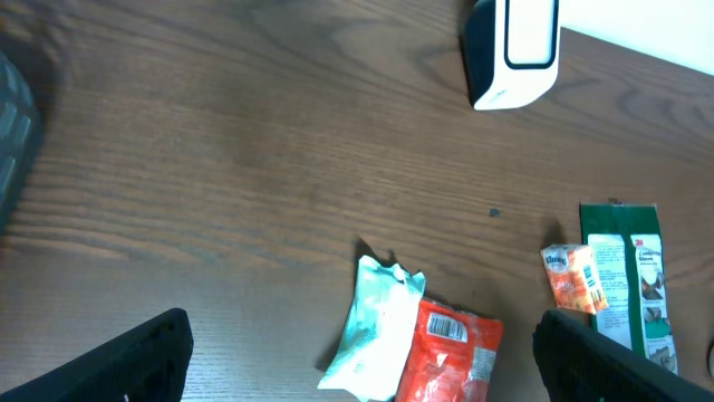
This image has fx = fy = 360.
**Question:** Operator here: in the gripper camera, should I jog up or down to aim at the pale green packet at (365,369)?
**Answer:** down

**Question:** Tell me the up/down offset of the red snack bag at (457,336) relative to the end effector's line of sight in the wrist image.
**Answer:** down: 211 mm

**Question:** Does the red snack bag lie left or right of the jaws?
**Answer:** right

